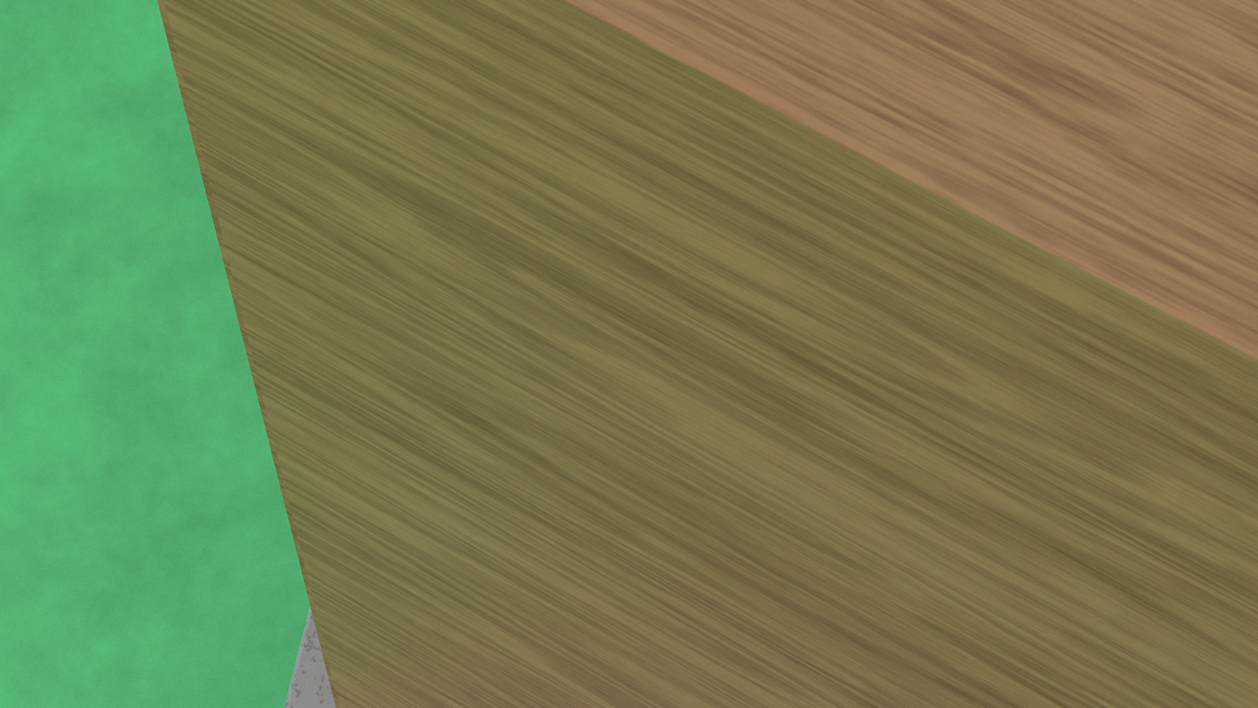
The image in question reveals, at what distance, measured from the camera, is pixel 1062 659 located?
2.315ft

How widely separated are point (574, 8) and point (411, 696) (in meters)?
0.501

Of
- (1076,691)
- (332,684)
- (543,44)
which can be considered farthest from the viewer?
(332,684)

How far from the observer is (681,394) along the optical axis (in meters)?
0.706

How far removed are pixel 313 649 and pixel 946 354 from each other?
59.8cm

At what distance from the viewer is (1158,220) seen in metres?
0.562

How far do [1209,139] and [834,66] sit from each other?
0.243 feet

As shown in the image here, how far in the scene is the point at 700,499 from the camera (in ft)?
2.463

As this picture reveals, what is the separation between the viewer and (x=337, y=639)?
3.404 ft

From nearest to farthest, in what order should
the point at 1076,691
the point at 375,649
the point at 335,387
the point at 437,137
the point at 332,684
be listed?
the point at 437,137, the point at 1076,691, the point at 335,387, the point at 375,649, the point at 332,684

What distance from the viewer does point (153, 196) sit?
2009 mm

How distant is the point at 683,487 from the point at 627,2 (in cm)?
19.7

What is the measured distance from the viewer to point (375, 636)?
3.310 ft

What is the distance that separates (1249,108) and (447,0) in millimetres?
165

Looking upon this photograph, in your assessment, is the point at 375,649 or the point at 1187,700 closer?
the point at 1187,700

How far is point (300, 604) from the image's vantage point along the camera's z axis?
1.872 meters

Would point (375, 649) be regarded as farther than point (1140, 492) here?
Yes

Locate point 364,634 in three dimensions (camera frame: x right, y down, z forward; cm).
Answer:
(-9.1, 9.7, 101.4)

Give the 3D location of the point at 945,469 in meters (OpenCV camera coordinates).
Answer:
(0.071, 0.026, 0.658)

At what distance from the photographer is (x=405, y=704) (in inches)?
41.58

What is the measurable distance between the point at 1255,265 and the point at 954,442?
106mm

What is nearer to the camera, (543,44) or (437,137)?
(543,44)

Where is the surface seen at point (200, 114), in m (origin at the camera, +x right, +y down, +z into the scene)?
(-0.106, -0.060, 0.731)
